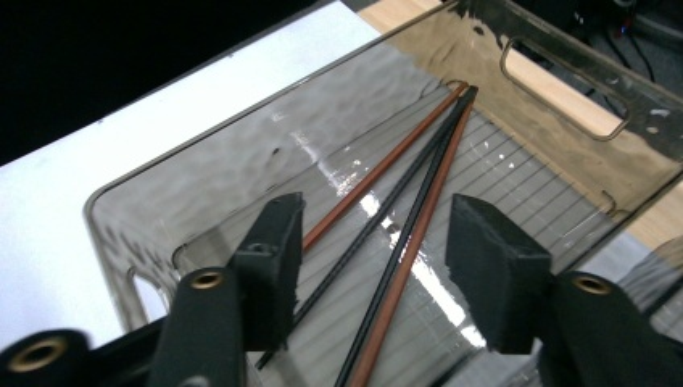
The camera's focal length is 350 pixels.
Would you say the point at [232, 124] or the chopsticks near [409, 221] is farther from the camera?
the chopsticks near [409, 221]
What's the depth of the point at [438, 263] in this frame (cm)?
roughly 21.1 cm
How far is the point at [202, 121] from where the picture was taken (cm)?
roughly 28.9 cm
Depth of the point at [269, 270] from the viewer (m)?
roughly 0.070 m
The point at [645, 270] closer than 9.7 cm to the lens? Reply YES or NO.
NO
